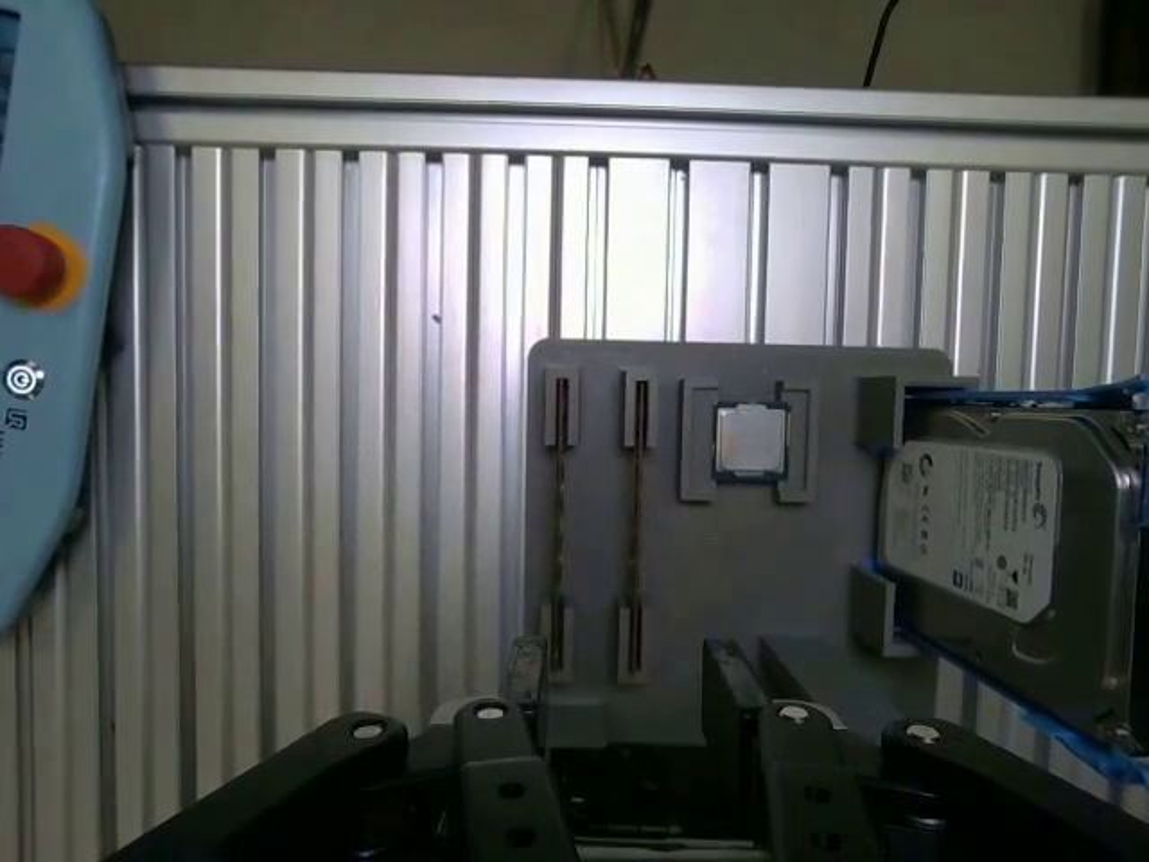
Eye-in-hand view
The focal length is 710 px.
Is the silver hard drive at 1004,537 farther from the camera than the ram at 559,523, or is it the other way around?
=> The ram
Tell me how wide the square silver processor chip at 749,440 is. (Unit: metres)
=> 0.033 metres
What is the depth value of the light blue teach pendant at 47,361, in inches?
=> 12.2 inches
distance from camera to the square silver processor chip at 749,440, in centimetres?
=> 33.2 centimetres
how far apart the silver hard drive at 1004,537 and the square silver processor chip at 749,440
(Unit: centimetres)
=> 11.3 centimetres
